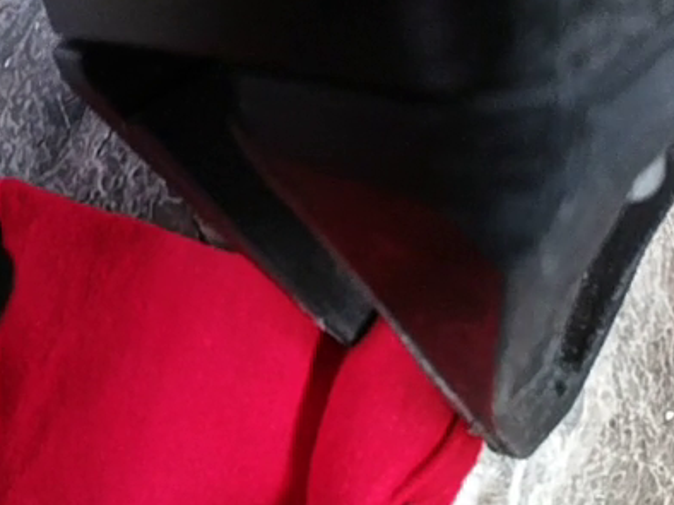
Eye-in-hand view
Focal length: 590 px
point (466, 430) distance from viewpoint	0.094 meters
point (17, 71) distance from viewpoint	0.121 meters
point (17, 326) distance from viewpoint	0.107 meters
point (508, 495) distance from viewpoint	0.112 meters
